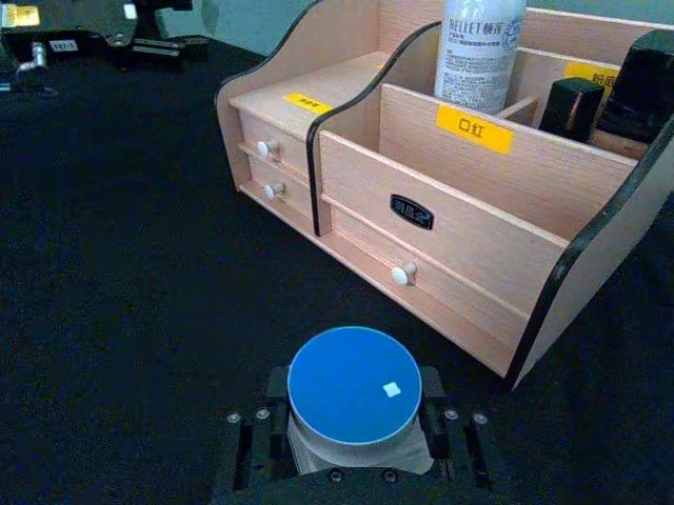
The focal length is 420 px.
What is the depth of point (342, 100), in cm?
31.7
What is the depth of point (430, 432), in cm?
13.6
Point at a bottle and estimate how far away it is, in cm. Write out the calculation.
Pixel: (480, 28)
Opposite edges: (439, 45), (514, 58)
Size in the image = sqrt((514 - 439)**2 + (58 - 45)**2) = 76 px
Real size ~ 4.3 cm
Distance = focal length * real size / size in the image = 420 * 4.3 / 76 = 23.8 cm
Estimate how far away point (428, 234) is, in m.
0.229
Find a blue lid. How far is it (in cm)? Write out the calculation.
Pixel: (354, 381)
Opposite edges: (289, 386), (420, 386)
Size in the image = 420 - 289 = 131 px
Real size ~ 4.5 cm
Distance = focal length * real size / size in the image = 420 * 4.5 / 131 = 14.4 cm
